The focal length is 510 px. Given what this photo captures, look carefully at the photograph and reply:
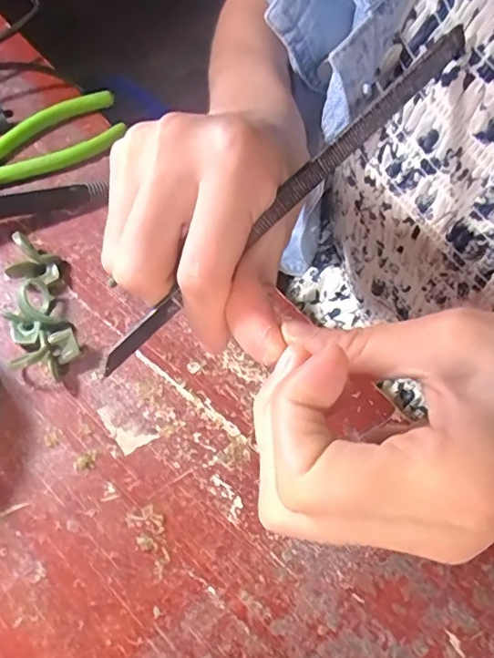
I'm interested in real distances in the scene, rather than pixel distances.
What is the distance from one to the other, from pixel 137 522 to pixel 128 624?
0.041 meters

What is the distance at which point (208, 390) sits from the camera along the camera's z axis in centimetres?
26.9

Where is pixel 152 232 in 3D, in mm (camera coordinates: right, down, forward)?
(-30, -31, 161)

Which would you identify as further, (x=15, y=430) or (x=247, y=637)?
(x=15, y=430)

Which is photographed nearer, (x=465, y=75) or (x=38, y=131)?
(x=465, y=75)

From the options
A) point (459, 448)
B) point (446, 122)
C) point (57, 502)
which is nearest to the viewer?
point (459, 448)

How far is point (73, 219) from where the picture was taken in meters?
0.323

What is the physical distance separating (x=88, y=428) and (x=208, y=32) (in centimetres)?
222.9

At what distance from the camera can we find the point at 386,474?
0.115 metres

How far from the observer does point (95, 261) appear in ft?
1.012

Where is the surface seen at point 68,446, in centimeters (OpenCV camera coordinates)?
(-8.8, 5.8, 25.0)

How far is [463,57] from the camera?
17.0 cm

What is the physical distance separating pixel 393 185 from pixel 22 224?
22.5 centimetres

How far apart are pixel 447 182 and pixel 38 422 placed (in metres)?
0.216

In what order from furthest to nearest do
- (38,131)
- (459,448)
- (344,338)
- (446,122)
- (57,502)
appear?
(38,131), (57,502), (446,122), (344,338), (459,448)

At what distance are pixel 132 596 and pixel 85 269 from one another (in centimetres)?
18.0

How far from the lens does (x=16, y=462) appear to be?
0.244m

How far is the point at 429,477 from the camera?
113 mm

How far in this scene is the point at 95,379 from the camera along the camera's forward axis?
0.880 ft

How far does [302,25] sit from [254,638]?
283 mm

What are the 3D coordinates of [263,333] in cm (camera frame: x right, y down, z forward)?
(0.5, 0.1, 16.2)

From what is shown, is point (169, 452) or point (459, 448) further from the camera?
point (169, 452)

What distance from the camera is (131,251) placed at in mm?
162
